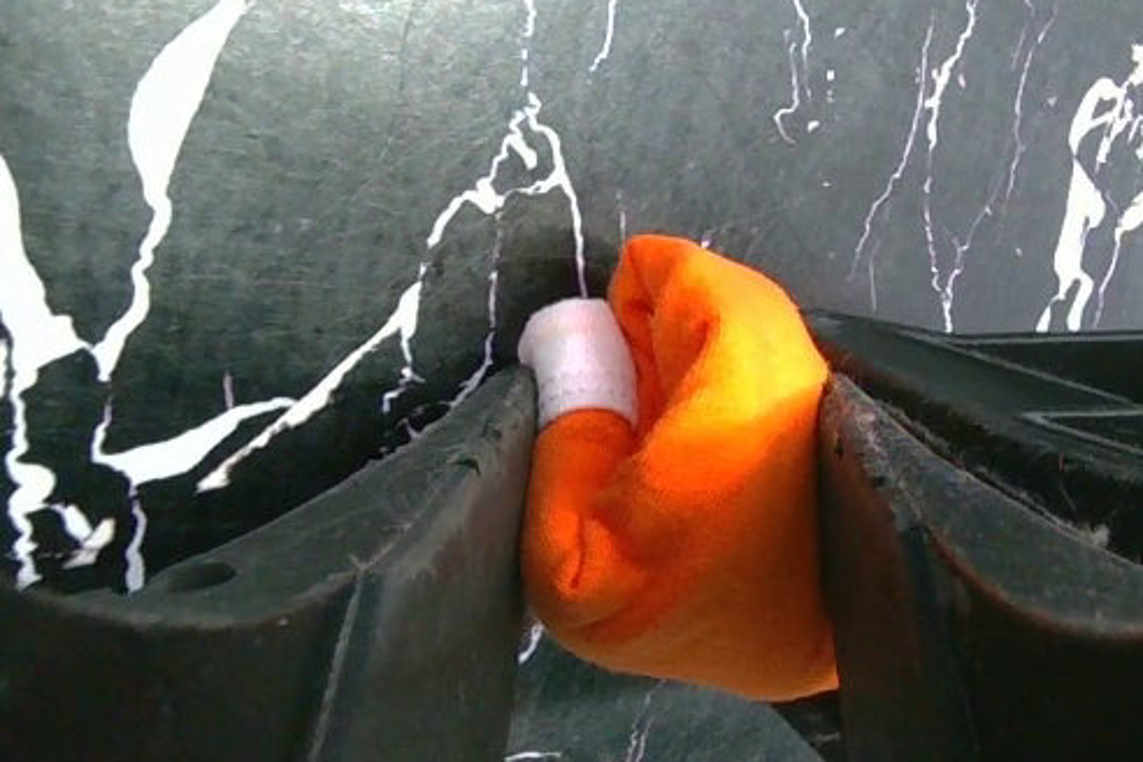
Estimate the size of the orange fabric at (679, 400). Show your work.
True size ≈ 5.8 cm
Edges: (679, 240), (679, 679)
Apparent size = 679 − 240 = 439 px
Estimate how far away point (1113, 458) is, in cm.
13.3
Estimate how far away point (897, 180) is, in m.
0.193
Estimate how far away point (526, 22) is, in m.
0.138
